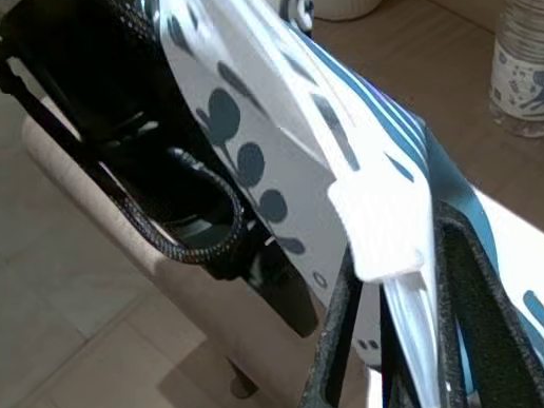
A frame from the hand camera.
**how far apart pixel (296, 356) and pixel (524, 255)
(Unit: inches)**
7 inches

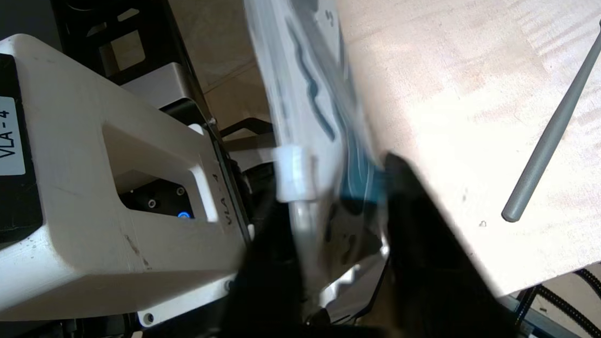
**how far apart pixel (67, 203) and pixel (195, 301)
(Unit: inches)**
9 inches

